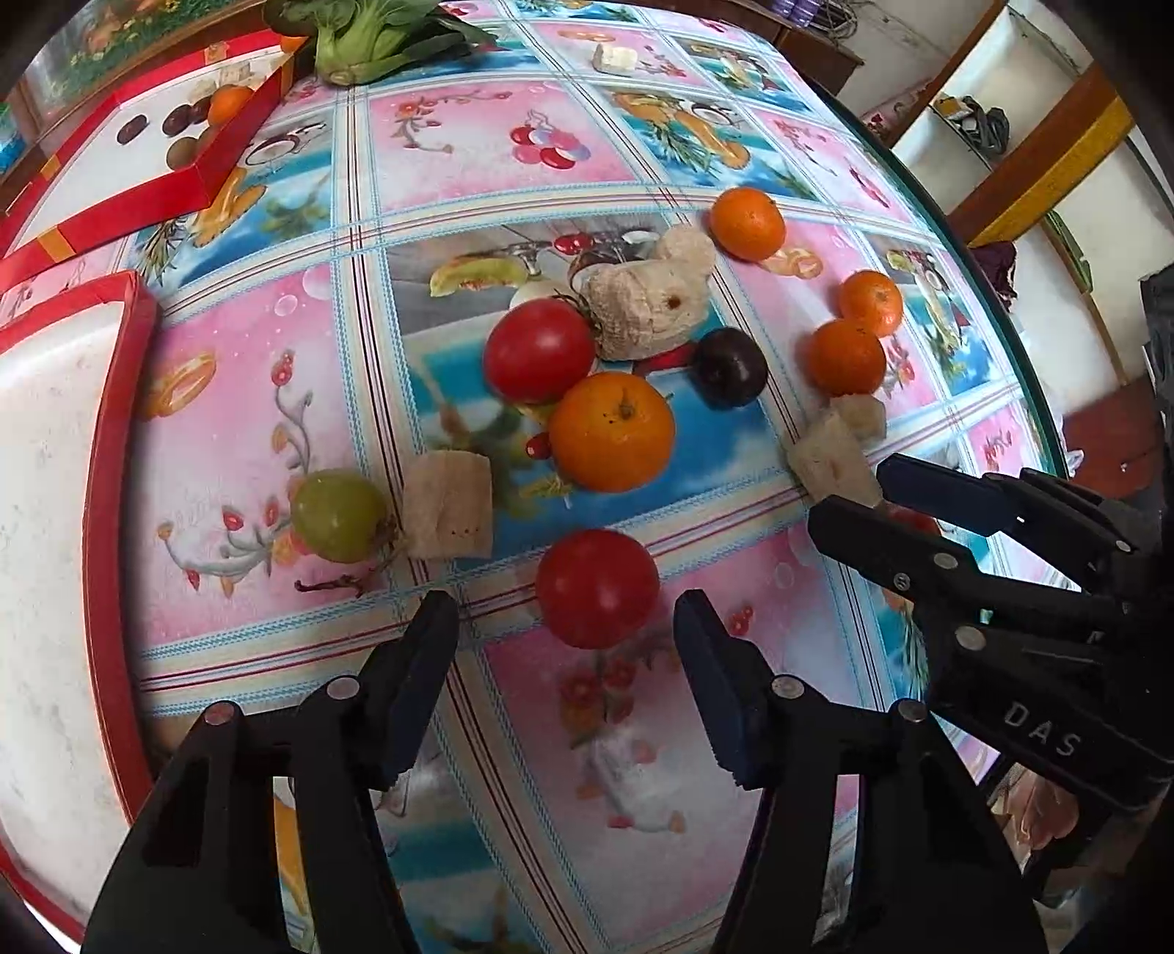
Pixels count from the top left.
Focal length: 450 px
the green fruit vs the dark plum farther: the dark plum
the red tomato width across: 32 millimeters
